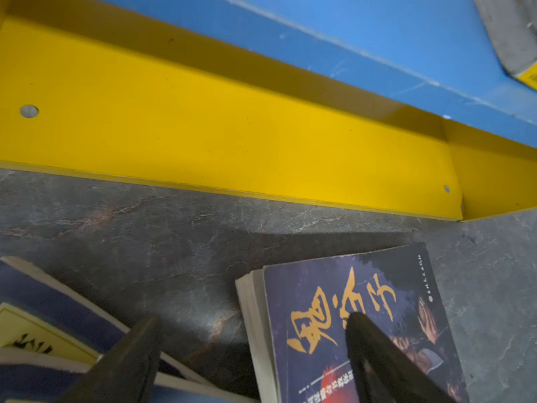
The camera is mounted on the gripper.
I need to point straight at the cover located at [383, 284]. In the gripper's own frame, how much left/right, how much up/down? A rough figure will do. right: 0.12 m; down: 0.07 m
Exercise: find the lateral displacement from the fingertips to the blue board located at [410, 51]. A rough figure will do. right: 0.06 m
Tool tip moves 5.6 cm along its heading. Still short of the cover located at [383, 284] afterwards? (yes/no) yes
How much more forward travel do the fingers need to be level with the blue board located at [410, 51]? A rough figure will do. 0.04 m
